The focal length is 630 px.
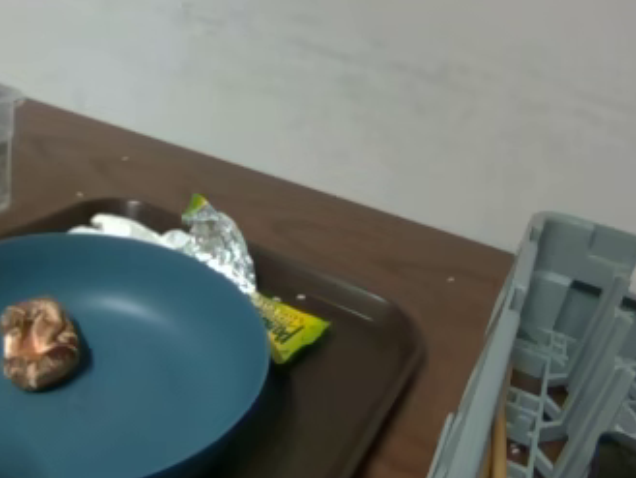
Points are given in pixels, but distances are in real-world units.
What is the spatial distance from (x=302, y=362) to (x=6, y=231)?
242 millimetres

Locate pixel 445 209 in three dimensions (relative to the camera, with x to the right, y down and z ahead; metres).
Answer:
(0.122, -0.028, 0.624)

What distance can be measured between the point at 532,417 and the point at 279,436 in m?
0.151

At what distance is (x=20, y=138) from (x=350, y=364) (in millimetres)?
453

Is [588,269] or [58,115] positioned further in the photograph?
[58,115]

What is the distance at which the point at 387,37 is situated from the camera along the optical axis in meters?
0.585

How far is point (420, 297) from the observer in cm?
50.7

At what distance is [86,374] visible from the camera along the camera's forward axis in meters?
0.343

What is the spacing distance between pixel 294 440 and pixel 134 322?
12.6 cm

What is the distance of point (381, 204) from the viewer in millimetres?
646

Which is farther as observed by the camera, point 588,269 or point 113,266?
point 588,269

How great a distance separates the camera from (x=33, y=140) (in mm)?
647

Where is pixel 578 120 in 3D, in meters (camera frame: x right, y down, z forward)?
(0.220, -0.099, 0.553)

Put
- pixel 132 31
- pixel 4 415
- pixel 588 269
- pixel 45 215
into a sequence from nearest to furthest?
pixel 4 415
pixel 588 269
pixel 45 215
pixel 132 31

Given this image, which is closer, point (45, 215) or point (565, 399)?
point (565, 399)

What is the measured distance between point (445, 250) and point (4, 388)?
0.400m

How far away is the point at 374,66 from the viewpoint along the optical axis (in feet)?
1.964

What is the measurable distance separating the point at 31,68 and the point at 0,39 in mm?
55

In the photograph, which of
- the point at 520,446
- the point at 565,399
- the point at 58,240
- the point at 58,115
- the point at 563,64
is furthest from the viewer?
the point at 58,115

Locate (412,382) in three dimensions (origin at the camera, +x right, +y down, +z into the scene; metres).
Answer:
(0.060, 0.092, 0.405)

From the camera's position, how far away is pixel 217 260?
0.434 m

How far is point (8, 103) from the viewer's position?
1.493ft

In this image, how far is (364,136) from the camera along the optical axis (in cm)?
62.7
